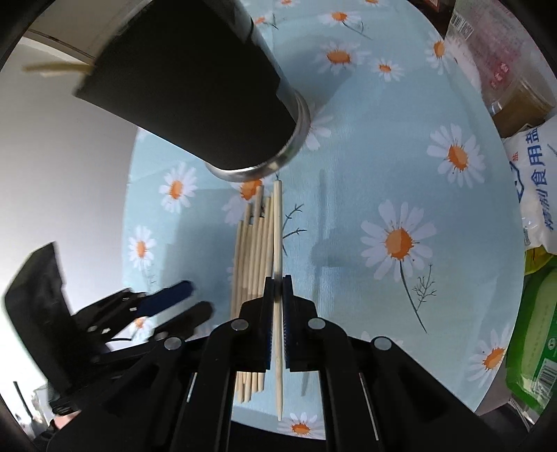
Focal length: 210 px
Need the closer of point x=441, y=234 and point x=320, y=160 to the camera. point x=441, y=234
what's the real distance point x=307, y=108 to point x=249, y=156
Give it in mm. 76 millimeters
For this image, determine the depth of point x=249, y=156. Give it in mm. 166 millimeters
what's the real distance point x=320, y=160 to point x=441, y=234
Give it in mm. 118 millimeters
Tell me the distance from the viewpoint to point x=313, y=366. Give it in mm. 67 millimeters
Estimate the camera's range to point x=386, y=196. Give it in mm. 149 millimeters
Does the gap between the lens and point x=221, y=216 exceed 130 millimeters? Write 1 for yes and 0 for no. 1
Find the distance between point x=307, y=108 and the camera. Give it in mm. 177 millimeters
